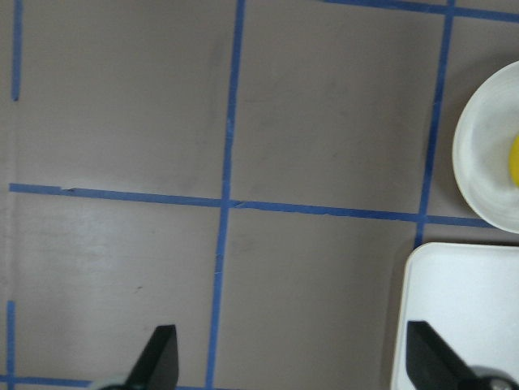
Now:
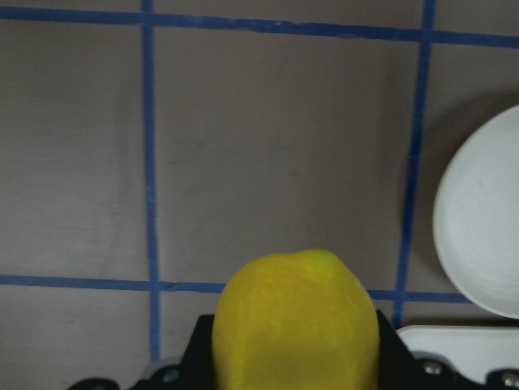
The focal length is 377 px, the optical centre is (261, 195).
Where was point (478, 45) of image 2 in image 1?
[487, 19]
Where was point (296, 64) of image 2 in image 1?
[349, 27]
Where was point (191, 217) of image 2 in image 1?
[260, 146]
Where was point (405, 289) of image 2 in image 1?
[427, 213]
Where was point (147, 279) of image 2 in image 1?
[220, 197]
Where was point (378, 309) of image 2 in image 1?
[405, 229]
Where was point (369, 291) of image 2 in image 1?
[397, 213]
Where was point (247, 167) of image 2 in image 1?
[307, 107]
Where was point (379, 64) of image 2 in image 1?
[413, 30]
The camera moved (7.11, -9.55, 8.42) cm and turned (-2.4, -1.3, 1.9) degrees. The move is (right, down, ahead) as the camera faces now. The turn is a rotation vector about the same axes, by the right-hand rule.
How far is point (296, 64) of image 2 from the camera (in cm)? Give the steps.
Same point in image 1: (349, 27)
Lens distortion: small
Without the rotation = (349, 27) rotated by (2.4, 1.3, -1.9) degrees = (354, 4)
Shift in y = 4 - 64 = -60 px
Pixels from centre = 4 - 195 = -191 px
Depth = (focal length · move down - pixels from centre · move ahead) / shift = (377 · (-9.55) - (-191) · 8.42) / (-60) = (-3600.35 - (-1608.22)) / (-60) = -1992.13 / (-60) = 33.2 cm
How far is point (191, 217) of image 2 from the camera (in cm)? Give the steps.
Same point in image 1: (260, 146)
Lens distortion: small
Without the rotation = (260, 146) rotated by (2.4, 1.3, -1.9) degrees = (267, 130)
Shift in y = 130 - 217 = -87 px
Pixels from centre = 130 - 195 = -65 px
Depth = (focal length · move down - pixels from centre · move ahead) / shift = (377 · (-9.55) - (-65) · 8.42) / (-87) = (-3600.35 - (-547.3)) / (-87) = -3053.05 / (-87) = 35.1 cm
